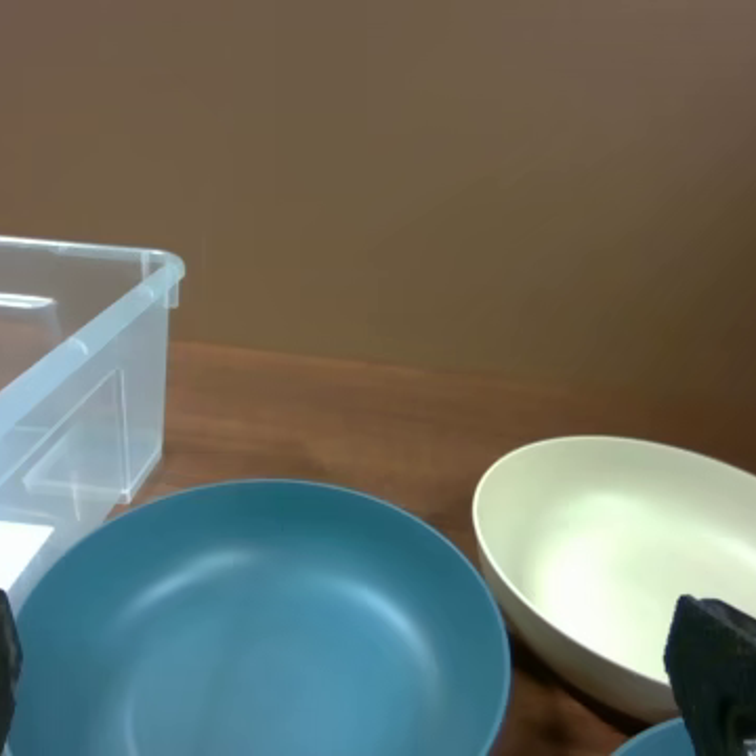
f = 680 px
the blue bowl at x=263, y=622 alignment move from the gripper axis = left 0.05 m / down 0.18 m
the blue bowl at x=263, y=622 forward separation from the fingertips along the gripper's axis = 0.18 m
